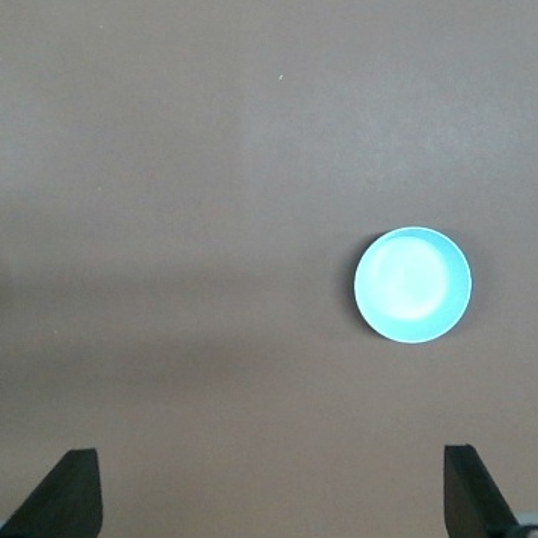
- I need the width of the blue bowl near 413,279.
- 12.1 centimeters.
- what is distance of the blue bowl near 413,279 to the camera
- 63.6 centimeters.
